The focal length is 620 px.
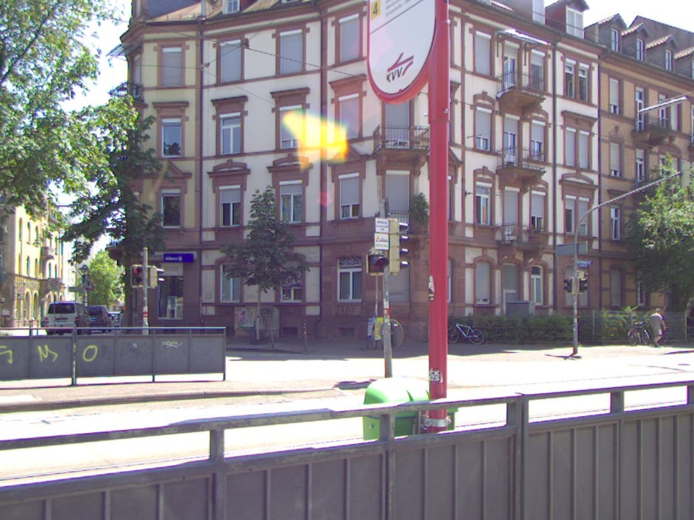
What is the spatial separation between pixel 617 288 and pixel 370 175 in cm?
1831

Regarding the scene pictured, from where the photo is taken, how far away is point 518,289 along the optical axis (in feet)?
108

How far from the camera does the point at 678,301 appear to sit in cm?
3435

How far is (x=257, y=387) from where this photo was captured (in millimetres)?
10608

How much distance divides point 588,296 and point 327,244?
16.1 meters

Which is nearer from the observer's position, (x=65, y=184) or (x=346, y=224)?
(x=65, y=184)

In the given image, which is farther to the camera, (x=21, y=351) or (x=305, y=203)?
(x=305, y=203)

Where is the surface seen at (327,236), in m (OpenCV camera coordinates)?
(-0.98, -1.08, 29.58)

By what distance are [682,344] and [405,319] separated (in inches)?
462

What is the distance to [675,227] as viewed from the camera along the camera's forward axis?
32.4m

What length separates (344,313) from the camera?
29.0 m

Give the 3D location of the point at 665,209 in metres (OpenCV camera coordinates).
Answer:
(15.94, -2.40, 33.03)

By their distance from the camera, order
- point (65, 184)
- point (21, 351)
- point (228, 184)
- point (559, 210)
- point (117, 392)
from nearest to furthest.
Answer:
point (117, 392) → point (21, 351) → point (65, 184) → point (228, 184) → point (559, 210)

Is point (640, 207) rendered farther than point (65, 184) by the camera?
Yes

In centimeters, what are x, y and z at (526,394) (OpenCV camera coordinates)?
(306, 223, 1089)

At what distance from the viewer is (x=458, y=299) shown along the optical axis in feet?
99.2

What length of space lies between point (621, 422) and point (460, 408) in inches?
81.9

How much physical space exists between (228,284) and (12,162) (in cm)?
1607

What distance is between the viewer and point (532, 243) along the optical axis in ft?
107

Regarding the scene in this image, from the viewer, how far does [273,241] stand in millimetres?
26026

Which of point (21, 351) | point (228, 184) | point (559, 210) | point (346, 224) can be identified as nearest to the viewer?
point (21, 351)

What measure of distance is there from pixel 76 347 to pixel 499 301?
82.7 feet

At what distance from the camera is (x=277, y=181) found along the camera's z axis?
102 ft
